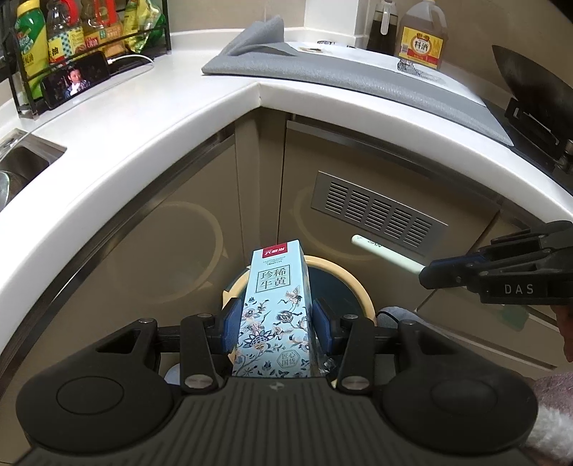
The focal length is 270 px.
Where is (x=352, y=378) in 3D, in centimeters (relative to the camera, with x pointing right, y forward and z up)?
(2.0, 6.2, -3.7)

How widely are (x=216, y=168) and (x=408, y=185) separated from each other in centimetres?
27.6

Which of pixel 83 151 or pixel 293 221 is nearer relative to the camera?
pixel 83 151

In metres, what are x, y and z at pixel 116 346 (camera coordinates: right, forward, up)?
(-0.058, 0.077, -0.038)

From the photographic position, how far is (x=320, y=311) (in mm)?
126

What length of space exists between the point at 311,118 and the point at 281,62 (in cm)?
10.6

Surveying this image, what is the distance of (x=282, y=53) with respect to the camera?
1.454 ft

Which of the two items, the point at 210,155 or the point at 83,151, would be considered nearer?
the point at 83,151

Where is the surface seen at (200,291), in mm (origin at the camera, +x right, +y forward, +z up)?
(-135, 442, -88)

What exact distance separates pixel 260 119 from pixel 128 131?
221 mm

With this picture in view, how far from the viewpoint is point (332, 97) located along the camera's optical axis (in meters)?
0.303

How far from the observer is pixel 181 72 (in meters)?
0.385

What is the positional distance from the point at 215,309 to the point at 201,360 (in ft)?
1.566

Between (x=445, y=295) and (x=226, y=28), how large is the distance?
0.760m

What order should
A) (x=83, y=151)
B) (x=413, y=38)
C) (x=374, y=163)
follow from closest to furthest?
1. (x=83, y=151)
2. (x=374, y=163)
3. (x=413, y=38)

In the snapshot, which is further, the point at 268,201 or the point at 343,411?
the point at 268,201

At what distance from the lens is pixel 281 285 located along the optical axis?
157 mm

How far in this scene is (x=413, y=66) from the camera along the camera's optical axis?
1.600 ft

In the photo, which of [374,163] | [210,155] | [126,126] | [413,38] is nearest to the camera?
[126,126]

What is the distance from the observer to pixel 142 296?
0.965 ft

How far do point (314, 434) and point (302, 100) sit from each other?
35.9cm

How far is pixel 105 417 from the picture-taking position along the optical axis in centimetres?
4.0

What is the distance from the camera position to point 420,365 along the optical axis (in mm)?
61
